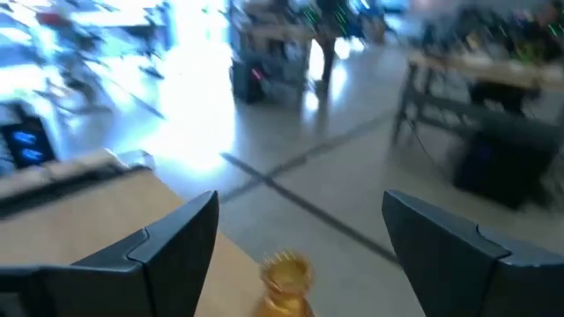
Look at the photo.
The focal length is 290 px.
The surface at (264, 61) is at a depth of 340 cm.
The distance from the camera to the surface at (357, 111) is 356 cm.
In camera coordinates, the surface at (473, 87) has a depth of 227 cm.
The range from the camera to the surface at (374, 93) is 417 cm.
